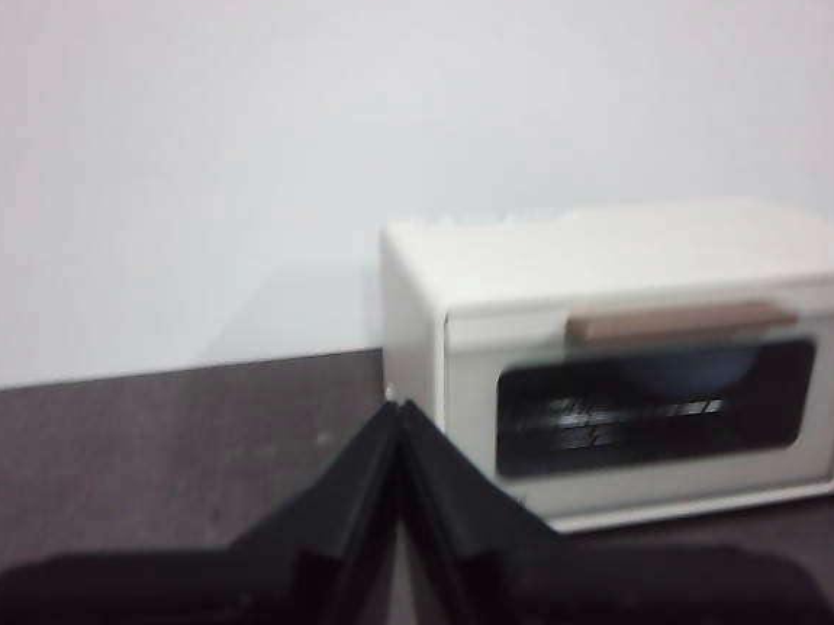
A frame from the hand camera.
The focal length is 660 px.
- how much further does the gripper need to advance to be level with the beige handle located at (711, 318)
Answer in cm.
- about 25.0 centimeters
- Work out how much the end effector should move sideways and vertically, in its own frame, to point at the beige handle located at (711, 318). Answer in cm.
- right: 18.7 centimeters and down: 8.3 centimeters
